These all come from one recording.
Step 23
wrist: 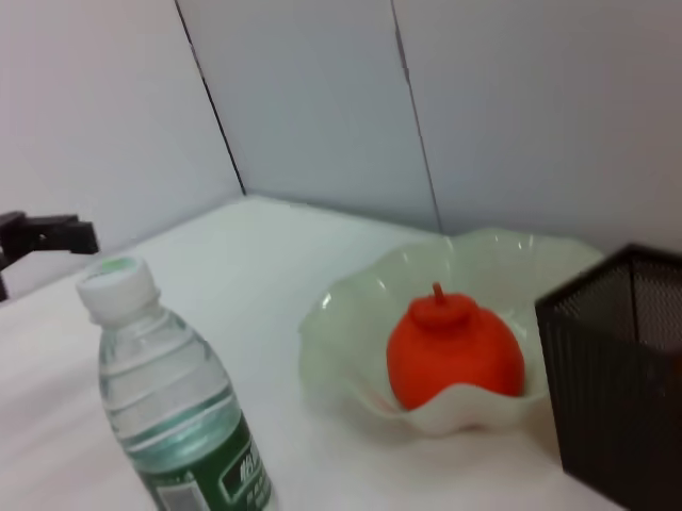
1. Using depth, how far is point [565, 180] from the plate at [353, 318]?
~22.4 centimeters
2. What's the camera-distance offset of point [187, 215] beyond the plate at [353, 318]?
That's about 47.5 centimeters.
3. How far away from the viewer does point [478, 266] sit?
About 50.9 centimeters.
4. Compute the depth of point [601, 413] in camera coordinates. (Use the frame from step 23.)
30.1 centimeters.
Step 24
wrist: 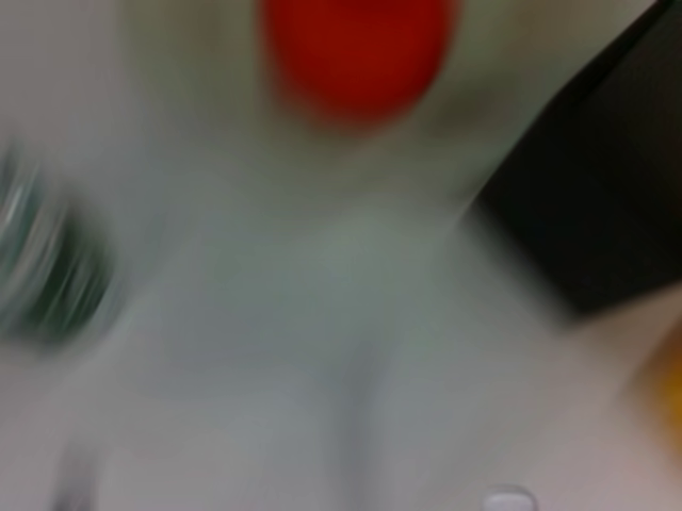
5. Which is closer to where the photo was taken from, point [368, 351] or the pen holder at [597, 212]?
It looks like the pen holder at [597, 212] is nearer.
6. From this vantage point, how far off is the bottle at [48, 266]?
The bottle at [48, 266] sits about 20.6 centimeters away.
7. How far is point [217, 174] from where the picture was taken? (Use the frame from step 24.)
I'd say 30.4 centimeters.
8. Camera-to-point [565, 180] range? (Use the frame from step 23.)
Its depth is about 55.4 centimeters.
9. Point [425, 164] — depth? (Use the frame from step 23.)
Its depth is about 67.5 centimeters.
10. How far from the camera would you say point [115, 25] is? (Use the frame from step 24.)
Depth: 31.4 centimeters.
